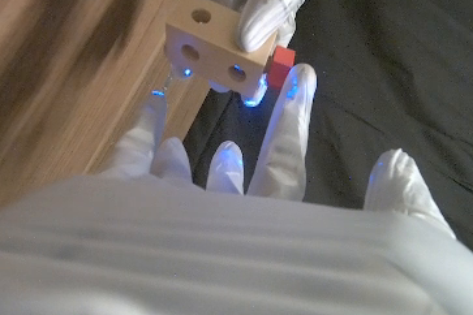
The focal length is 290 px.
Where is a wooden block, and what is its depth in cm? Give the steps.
Location: (203, 50)
Opposite edges: (166, 21), (265, 64)
Size in the image = sqrt((265 - 166)**2 + (64 - 21)**2) = 108 px
Physical size ~ 6.1 cm
Distance = focal length * physical size / size in the image = 290 * 6.1 / 108 = 16.4 cm
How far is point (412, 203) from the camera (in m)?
0.10
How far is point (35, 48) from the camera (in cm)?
19.2
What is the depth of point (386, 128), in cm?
72.6
